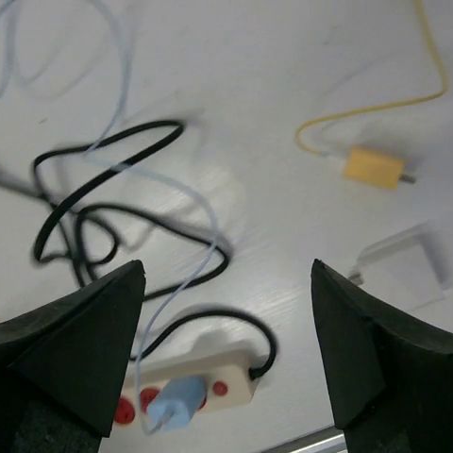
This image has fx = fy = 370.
Which side edge of the image, right or left, would the plug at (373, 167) reach if pushed sideways along the longest route out?
left
Sliding a ruler held flat across the picture from its bottom edge upward, which of the plug or the power strip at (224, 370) does the ruler reach first?
the power strip
When the plug is dragged toward the photo's centre, which side of it leads, right or left?
left
